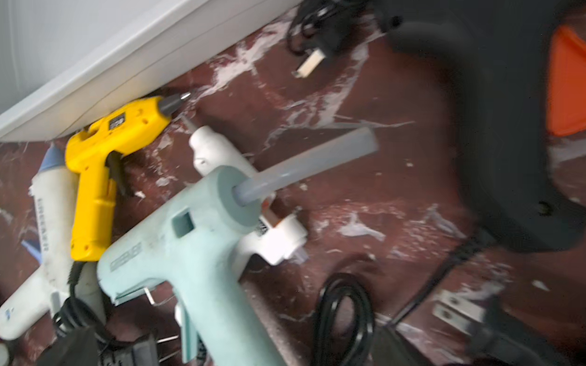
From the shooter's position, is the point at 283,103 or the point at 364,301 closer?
the point at 364,301

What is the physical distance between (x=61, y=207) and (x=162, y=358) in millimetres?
148

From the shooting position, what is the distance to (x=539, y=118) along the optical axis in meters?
0.16

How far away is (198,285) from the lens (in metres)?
0.18

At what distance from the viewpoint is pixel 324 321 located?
0.20 m

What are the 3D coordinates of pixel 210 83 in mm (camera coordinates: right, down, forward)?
(-68, -75, 243)

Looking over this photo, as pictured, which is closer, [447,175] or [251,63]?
[447,175]

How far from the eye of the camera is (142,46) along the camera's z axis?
0.17 meters

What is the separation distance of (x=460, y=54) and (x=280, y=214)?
129 millimetres

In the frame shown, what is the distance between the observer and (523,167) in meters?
0.16

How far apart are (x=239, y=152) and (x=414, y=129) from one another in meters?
0.12

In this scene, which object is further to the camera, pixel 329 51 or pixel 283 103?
pixel 283 103

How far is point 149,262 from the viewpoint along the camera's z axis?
191mm

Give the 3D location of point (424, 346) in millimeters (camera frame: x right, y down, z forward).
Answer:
(69, 83, 197)

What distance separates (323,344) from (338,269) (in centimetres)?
4.2

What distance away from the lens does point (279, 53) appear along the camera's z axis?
226mm

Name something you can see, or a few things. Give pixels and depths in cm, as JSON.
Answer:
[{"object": "large teal glue gun", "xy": [202, 237], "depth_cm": 17.2}, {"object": "yellow gun", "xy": [101, 160], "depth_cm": 24.4}]

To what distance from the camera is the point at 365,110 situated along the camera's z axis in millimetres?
208
